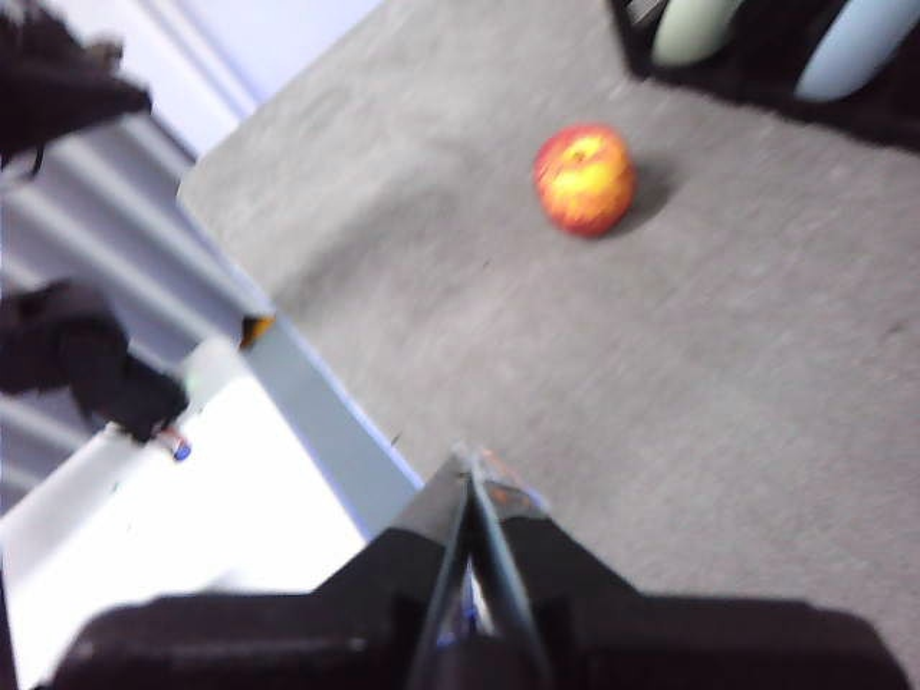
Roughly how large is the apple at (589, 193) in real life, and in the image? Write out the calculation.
Physical size ≈ 7.8 cm
Edges: (568, 129), (603, 234)
Size in the image = sqrt((603 - 568)^2 + (234 - 129)^2) = 111 px
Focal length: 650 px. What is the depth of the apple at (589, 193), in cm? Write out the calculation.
Distance from the camera = focal length * physical size / size in the image = 650 * 7.8 / 111 = 45.7 cm
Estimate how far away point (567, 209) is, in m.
0.451
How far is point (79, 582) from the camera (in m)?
0.519
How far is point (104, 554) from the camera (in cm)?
52.5
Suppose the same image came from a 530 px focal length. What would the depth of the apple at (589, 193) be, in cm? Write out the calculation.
Distance from the camera = focal length * physical size / size in the image = 530 * 7.8 / 111 = 37.2 cm
